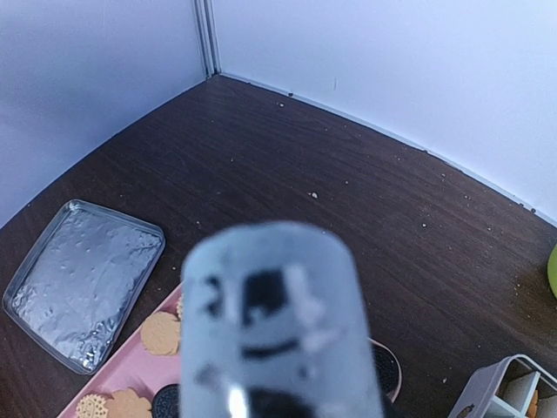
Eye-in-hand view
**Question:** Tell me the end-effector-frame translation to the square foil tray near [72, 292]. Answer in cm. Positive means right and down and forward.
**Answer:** [-24.1, 10.9, 14.2]

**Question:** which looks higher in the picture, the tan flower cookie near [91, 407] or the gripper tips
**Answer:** the gripper tips

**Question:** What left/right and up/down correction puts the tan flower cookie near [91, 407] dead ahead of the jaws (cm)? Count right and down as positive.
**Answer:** [-17.2, 14.9]

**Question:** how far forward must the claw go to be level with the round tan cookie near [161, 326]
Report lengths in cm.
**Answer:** 10.9

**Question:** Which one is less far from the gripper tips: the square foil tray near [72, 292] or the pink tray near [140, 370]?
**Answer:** pink tray

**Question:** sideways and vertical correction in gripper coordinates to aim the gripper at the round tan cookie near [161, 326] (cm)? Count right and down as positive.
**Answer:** [-11.1, 10.6]

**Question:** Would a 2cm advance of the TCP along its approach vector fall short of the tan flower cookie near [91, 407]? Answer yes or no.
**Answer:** yes

